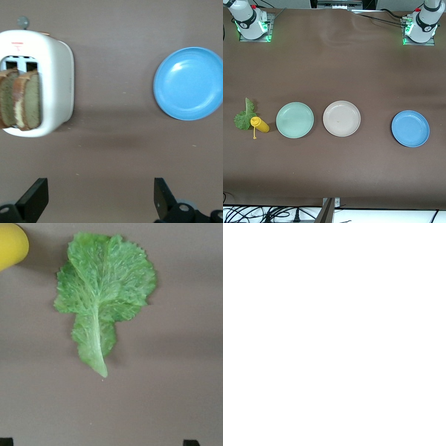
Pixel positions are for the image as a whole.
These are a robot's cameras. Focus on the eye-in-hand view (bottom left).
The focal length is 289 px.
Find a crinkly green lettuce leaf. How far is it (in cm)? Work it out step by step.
Position in the image: (103, 292)
Opposite edges: (72, 338), (125, 240)
Apparent span = sqrt((125 - 72)^2 + (338 - 240)^2) = 111 px
Actual span: about 13.6 cm
Depth = focal length * actual span / apparent span = 289 * 13.6 / 111 = 35.4 cm
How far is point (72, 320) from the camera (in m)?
0.381
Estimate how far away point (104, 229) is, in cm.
33.3
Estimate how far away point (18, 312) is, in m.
0.379
